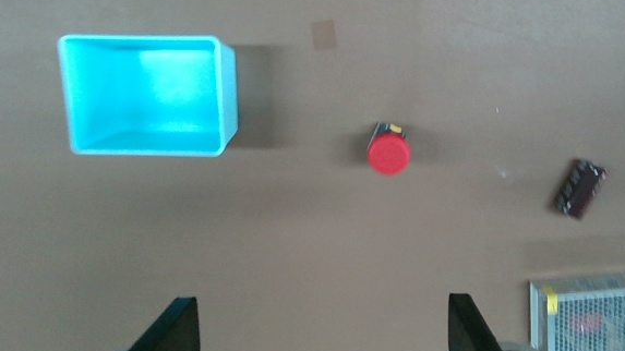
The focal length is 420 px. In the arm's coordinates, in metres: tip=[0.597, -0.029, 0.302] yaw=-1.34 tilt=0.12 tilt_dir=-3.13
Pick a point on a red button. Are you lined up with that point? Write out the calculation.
Red button: at (388, 150)
Going straight down, the gripper lands at: (350, 145)
Offset right in the picture ≈ 0.037 m
Offset up in the picture ≈ 0.011 m
Picture right, in the arm's axes = (cos(yaw), sin(yaw)) = (cos(-1.34), sin(-1.34)) = (0.229, -0.973)
Picture up, in the arm's axes = (-sin(yaw), cos(yaw)) = (0.973, 0.229)
Move = offset right * picture right + offset up * picture up = 0.037 * (0.229, -0.973) + 0.011 * (0.973, 0.229) = (0.019, -0.033) m
Target = tip + move = (0.597, -0.029) + (0.019, -0.033) = (0.616, -0.062) m
Distance to move = sqrt(0.019^2 + (-0.033)^2) = 0.038 m
Lined up (within 0.02 m)? 0.038 >= 0.02, so no
